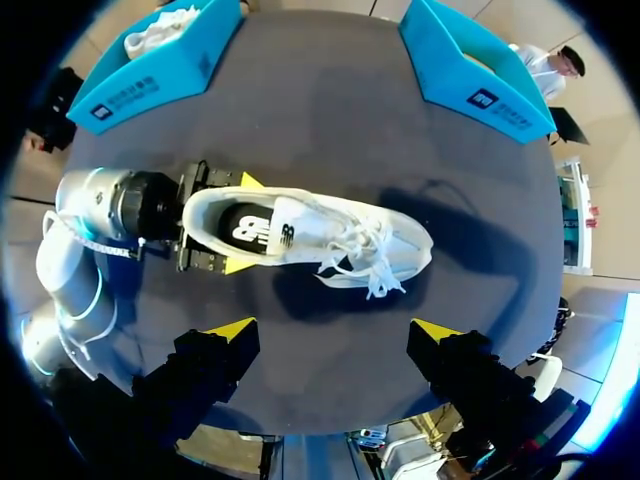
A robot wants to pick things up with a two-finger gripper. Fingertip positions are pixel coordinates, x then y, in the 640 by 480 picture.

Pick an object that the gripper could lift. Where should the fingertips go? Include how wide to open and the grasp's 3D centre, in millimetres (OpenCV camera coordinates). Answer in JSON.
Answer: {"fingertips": [[296, 270], [312, 190]], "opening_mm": 81, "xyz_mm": [-29, -16, 204]}

